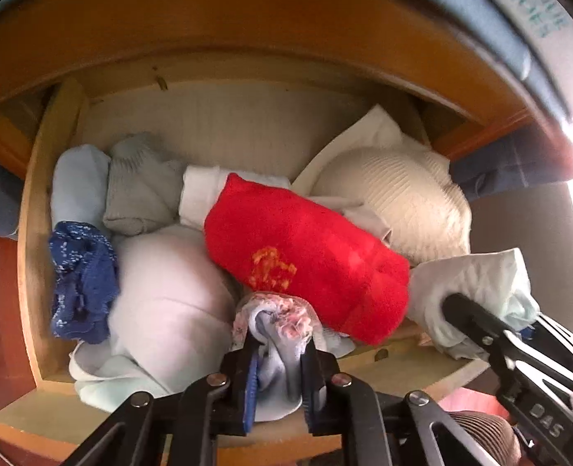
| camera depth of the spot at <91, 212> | 0.151 m |
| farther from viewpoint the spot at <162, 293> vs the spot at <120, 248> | The spot at <120, 248> |
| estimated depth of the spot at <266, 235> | 0.125 m |
